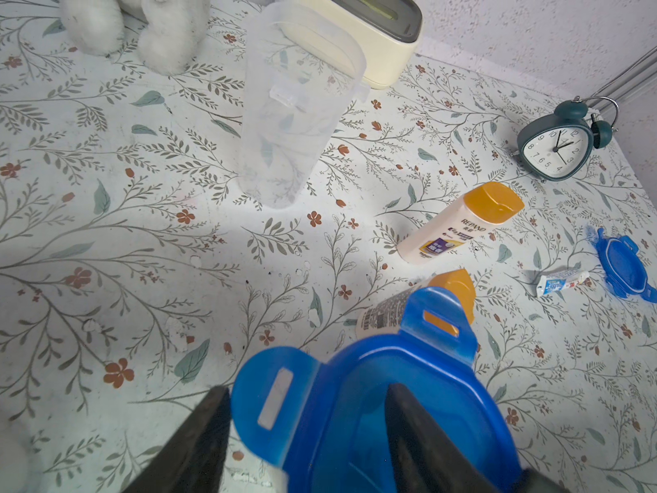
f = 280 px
Which is the closer of the two, the white bottle located at (490,204) or the toothpaste tube? Reply in plain English. the white bottle
the depth at the blue lid located at (321,435)? A rough figure will do. Reply in plain English. The depth is 9 centimetres.
Estimate the camera's range to the teal alarm clock. A rough figure will do. Reply in plain English. About 40 centimetres from the camera.
need width of the white bottle located at (490,204)
A rough figure will do. Reply in plain English. 3 centimetres, roughly.
